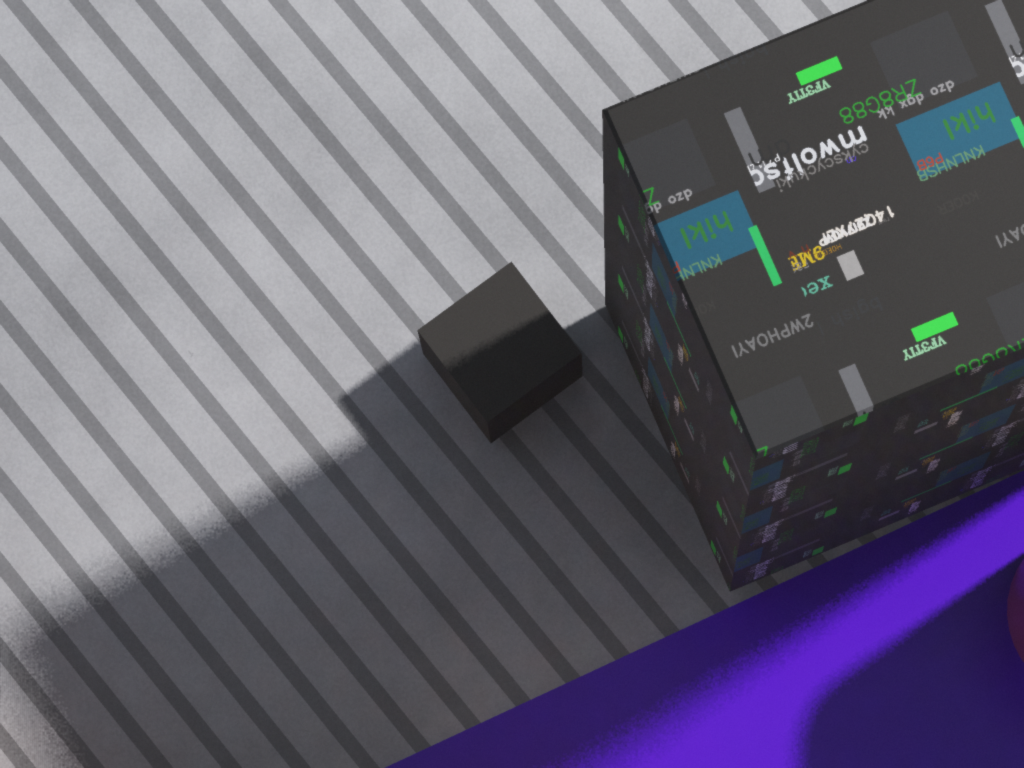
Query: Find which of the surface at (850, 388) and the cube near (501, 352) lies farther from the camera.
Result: The cube near (501, 352)
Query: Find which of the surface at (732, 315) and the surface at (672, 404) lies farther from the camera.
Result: The surface at (672, 404)
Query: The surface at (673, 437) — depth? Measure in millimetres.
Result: 867 mm
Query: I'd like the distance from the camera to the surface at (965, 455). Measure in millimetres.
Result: 829 mm
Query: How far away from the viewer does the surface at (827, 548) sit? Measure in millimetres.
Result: 883 mm
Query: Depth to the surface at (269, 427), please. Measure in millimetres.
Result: 898 mm
